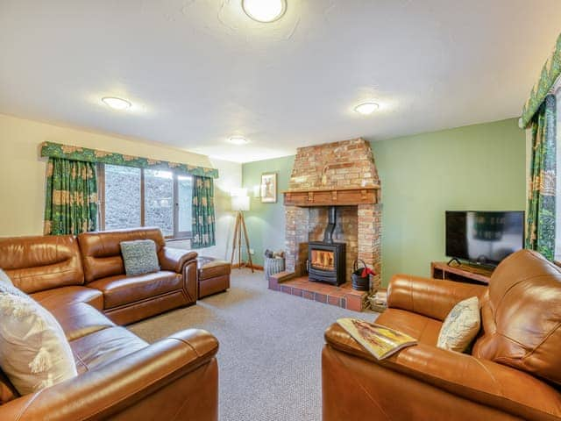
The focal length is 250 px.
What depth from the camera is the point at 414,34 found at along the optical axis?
1.51 m

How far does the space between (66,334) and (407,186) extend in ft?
12.9

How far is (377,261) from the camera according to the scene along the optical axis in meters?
3.65

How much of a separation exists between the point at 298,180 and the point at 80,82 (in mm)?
3049

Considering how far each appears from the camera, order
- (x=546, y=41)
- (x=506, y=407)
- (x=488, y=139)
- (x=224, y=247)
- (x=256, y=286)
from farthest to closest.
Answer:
(x=224, y=247) > (x=256, y=286) > (x=488, y=139) > (x=546, y=41) > (x=506, y=407)

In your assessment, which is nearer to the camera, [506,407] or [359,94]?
[506,407]

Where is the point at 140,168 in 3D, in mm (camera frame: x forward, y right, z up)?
(4020, -2267, 675)

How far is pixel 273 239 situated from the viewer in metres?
5.04

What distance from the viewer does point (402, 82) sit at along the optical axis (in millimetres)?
2062

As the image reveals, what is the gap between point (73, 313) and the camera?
185 centimetres

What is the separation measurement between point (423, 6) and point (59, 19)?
2.03 metres

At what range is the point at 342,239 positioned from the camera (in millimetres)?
4188

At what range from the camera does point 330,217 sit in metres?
4.17

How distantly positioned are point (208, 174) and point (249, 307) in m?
2.72

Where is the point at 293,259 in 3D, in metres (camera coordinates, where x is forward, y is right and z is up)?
(4.27, 0.22, -0.84)

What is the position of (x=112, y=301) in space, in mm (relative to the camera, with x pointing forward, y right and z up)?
(2500, -1693, -915)

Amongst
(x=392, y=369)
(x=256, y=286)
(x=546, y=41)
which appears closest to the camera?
(x=392, y=369)

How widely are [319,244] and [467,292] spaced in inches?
90.8

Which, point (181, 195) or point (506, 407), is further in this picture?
point (181, 195)

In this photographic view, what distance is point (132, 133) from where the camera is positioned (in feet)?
11.6

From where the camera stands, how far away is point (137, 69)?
1.91 meters

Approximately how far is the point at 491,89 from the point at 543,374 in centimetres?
232

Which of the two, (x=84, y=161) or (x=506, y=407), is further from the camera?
(x=84, y=161)
